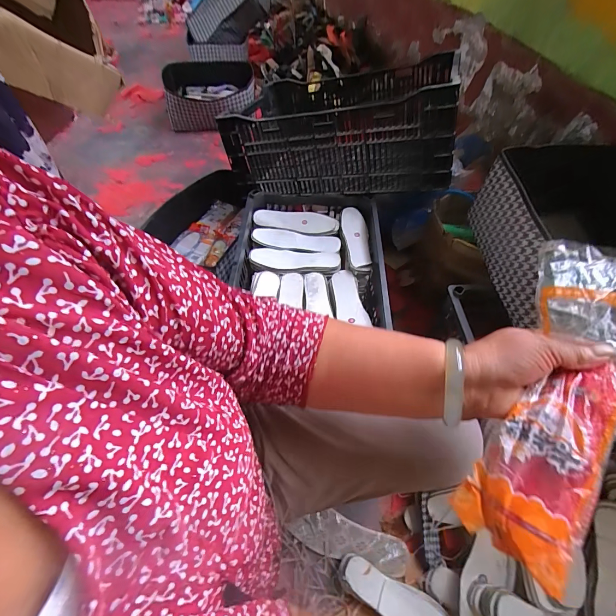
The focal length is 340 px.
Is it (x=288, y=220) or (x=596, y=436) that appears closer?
(x=596, y=436)

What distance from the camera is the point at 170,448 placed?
0.20 meters

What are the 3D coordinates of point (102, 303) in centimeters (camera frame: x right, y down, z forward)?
(-11.0, -0.2, 18.0)

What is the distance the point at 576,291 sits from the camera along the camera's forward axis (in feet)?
0.95

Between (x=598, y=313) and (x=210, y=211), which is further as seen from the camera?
(x=210, y=211)

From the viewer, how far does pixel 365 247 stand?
34.99 inches

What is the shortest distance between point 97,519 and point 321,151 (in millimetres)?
912

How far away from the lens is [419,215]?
1022 millimetres

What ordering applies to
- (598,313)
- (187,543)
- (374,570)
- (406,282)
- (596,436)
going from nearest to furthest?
(187,543) < (596,436) < (598,313) < (374,570) < (406,282)

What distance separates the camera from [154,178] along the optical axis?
1.57 metres

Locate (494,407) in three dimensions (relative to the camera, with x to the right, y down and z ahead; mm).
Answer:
(153, 81, 276)

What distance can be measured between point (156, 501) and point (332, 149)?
893 millimetres

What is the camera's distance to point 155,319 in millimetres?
220

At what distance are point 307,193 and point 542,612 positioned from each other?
3.387 ft

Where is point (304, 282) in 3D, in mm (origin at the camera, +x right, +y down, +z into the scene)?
(-8, -65, 839)

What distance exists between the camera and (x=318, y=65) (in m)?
1.90

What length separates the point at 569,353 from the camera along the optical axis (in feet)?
0.90

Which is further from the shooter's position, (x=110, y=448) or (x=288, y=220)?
(x=288, y=220)

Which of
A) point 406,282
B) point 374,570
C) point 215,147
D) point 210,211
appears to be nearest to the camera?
point 374,570

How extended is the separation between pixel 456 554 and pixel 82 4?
185.1cm

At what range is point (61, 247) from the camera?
16.9 centimetres

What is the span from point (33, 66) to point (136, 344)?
1263 millimetres

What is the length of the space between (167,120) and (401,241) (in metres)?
1.64
